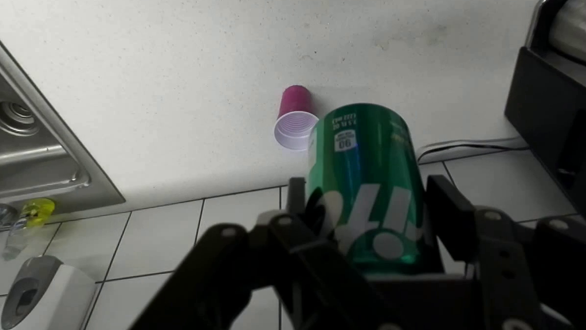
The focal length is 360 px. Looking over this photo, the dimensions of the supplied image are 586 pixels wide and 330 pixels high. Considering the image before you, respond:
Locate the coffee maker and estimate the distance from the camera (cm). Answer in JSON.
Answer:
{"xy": [554, 123], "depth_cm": 58.8}

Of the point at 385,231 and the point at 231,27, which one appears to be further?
the point at 231,27

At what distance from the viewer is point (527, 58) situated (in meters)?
0.639

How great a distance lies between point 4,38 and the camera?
2.146ft

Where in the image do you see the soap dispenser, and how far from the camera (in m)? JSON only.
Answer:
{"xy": [48, 299], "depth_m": 0.667}

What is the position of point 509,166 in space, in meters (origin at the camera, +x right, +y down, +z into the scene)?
(0.503, 0.003, 0.824)

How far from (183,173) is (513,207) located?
0.750 metres

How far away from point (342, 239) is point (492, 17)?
662mm

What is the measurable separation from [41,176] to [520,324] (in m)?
1.095

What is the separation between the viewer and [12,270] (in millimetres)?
867

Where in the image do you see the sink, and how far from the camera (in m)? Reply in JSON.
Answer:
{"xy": [64, 139], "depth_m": 0.812}

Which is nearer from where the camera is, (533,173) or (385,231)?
(385,231)

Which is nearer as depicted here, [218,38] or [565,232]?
[565,232]

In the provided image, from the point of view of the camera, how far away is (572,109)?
539 millimetres

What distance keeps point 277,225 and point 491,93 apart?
0.758 metres

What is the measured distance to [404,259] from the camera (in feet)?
0.399

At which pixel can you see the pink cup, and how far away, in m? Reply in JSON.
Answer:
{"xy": [296, 102], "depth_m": 0.677}

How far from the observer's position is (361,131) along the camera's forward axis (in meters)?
0.166

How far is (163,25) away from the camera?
636 millimetres

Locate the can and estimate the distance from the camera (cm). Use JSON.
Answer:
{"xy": [369, 166], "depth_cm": 15.0}

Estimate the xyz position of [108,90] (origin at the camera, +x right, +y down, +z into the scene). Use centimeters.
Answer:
(-37.0, -14.9, 72.8)

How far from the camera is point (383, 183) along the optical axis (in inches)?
5.67
